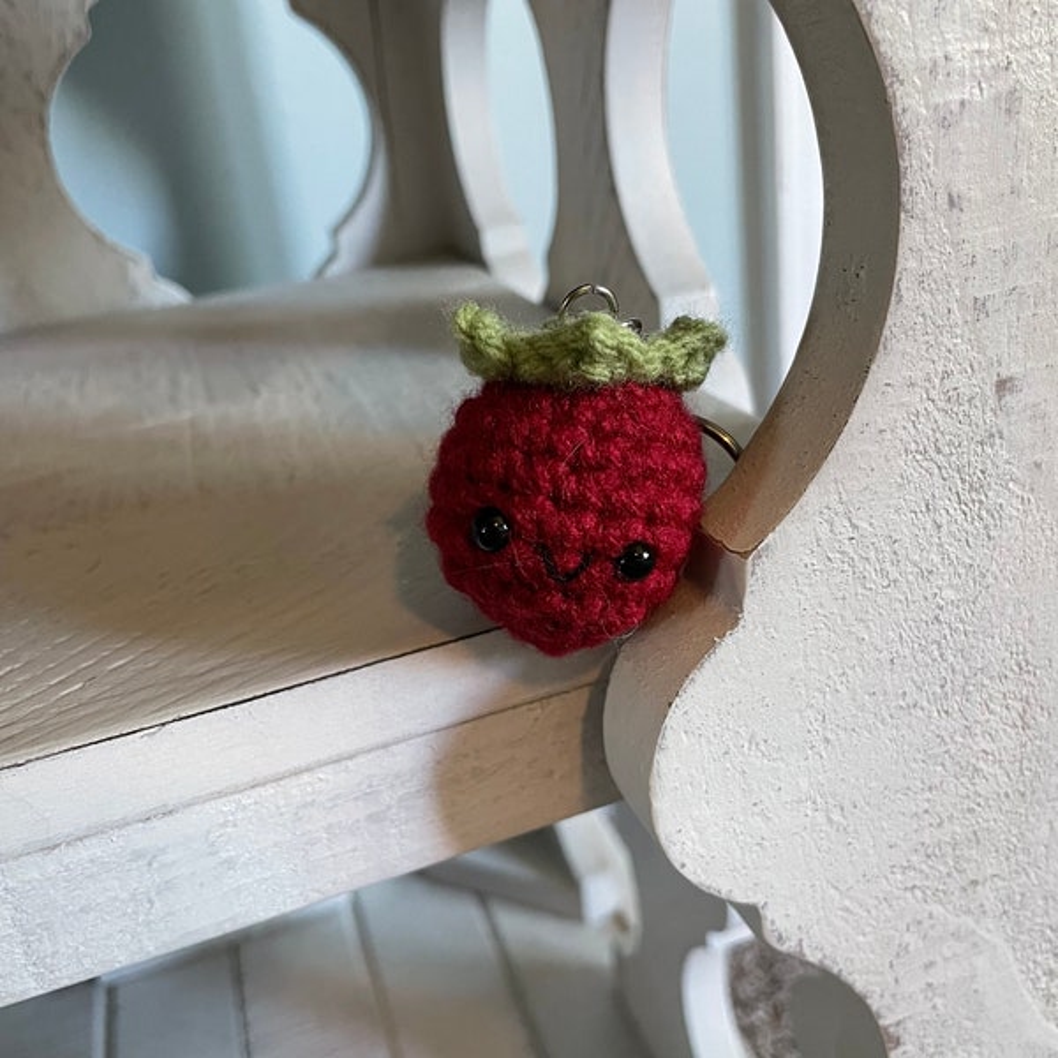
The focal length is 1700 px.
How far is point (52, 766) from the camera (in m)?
0.263
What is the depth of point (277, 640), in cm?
28.3
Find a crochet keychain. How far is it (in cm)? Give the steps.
Location: (572, 471)
Edges: (536, 644), (607, 291)
Apparent span = sqrt((607 - 536)^2 + (644 - 291)^2) = 360 px
Physical span ≈ 5.5 cm
Depth = focal length * physical span / apparent span = 1700 * 5.5 / 360 = 26.0 cm
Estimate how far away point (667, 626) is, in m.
0.273
